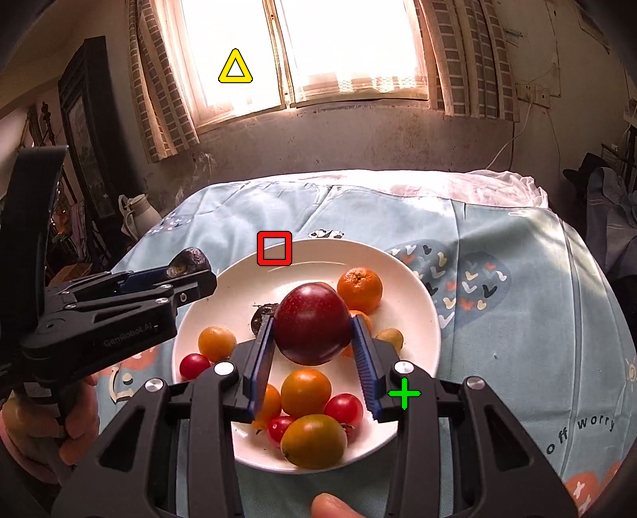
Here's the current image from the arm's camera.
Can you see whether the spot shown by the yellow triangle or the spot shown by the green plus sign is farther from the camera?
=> Given the spot shown by the yellow triangle and the spot shown by the green plus sign, the farther one from the lens is the spot shown by the yellow triangle.
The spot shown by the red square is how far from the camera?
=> The distance between the camera and the spot shown by the red square comes out to 30.8 centimetres.
